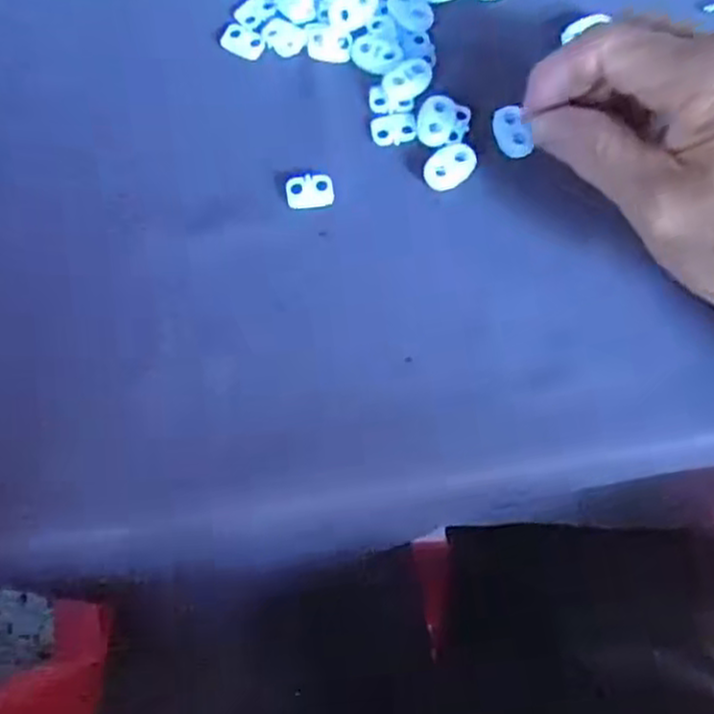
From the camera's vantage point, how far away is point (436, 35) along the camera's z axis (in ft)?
1.05

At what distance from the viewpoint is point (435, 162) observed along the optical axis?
0.30 m

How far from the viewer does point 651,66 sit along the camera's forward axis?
0.24m

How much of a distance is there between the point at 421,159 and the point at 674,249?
0.354 feet

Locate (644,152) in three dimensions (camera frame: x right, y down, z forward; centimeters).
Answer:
(9.4, -6.7, 24.8)

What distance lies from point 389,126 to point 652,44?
109mm

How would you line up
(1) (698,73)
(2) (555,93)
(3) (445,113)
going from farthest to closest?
(3) (445,113), (2) (555,93), (1) (698,73)

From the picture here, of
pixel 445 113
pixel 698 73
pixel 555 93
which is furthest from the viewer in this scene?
pixel 445 113

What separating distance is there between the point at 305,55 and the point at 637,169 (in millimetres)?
151

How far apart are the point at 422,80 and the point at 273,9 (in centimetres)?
7.5

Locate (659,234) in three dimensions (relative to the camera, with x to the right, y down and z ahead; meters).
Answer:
(0.100, -0.040, 0.249)

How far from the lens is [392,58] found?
1.032ft

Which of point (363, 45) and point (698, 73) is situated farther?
point (363, 45)

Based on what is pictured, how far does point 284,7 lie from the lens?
0.32 metres

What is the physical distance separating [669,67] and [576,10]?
0.383 ft

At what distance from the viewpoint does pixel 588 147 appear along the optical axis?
0.26 meters

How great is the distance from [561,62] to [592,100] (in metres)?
0.02

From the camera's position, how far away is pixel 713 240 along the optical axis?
238 millimetres

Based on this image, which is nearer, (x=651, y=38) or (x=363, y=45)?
(x=651, y=38)

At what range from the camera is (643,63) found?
9.37 inches

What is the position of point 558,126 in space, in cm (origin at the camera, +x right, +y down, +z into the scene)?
(7.1, -8.2, 26.7)

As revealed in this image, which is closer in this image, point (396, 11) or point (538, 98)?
point (538, 98)

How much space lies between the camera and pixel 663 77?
0.23m
